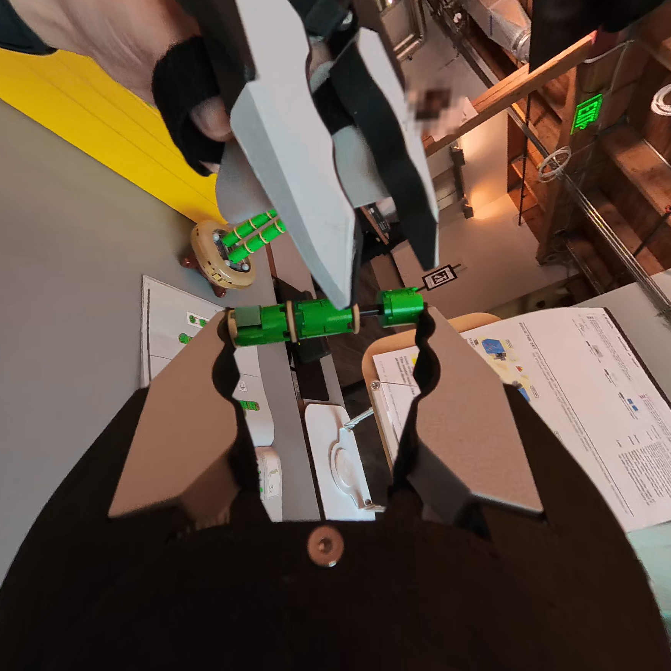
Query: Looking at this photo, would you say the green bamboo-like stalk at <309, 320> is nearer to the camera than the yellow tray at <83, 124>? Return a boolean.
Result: true
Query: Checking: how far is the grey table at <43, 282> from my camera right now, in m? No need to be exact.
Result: 0.25 meters
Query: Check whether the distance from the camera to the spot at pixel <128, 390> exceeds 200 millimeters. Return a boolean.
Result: true
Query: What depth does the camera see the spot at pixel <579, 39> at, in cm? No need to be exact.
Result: 268 centimeters
